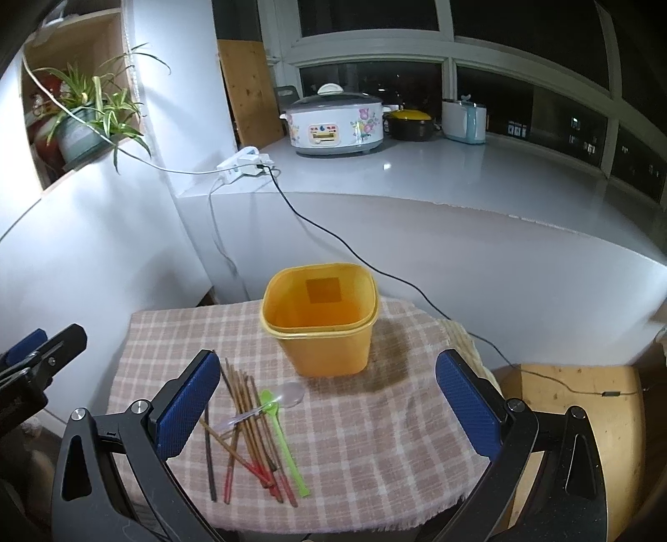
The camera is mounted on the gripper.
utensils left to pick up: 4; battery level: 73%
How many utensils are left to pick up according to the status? 4 utensils
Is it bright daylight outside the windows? No, it is dark outside.
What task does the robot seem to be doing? It seems to be putting the chopsticks and spoons into the yellow container.
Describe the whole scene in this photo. A robot with black grippers faces a small table covered with a checked cloth, holding a yellow container and a pile of chopsticks and spoons. Behind it is a white counter with a floral-patterned cooking appliance and other kitchen items, beneath windows that look out on the dark. A potted plant sits on a shelf at the upper left.
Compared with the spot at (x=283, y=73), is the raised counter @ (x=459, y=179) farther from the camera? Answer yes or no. no
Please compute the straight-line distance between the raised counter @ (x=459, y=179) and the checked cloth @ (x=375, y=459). roughly 52 cm
